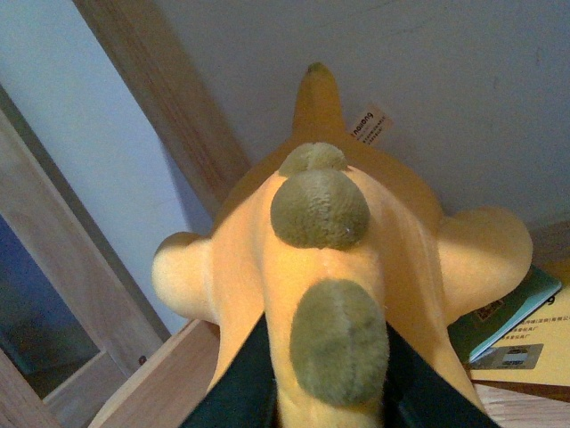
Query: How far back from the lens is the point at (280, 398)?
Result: approx. 2.5 in
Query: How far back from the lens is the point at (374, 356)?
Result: approx. 2.3 in
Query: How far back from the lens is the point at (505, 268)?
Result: approx. 5.7 in
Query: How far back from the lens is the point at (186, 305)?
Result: approx. 6.5 in
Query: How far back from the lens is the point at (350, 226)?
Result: approx. 2.7 in
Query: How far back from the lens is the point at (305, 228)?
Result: approx. 2.7 in
